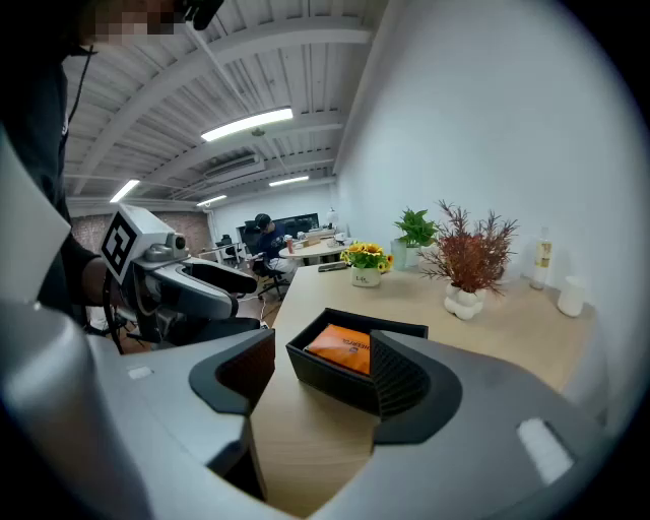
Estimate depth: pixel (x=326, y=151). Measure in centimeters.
It's about 385.8 cm away.
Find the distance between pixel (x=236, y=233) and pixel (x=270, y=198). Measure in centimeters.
Just about 175.5 cm.
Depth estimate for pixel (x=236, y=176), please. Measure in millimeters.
I'd estimate 3536 mm.
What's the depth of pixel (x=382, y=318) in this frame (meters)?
About 0.394 m from the camera.
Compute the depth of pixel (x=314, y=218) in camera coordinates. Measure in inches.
About 198.2 in from the camera.
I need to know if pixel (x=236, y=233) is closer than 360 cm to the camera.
no
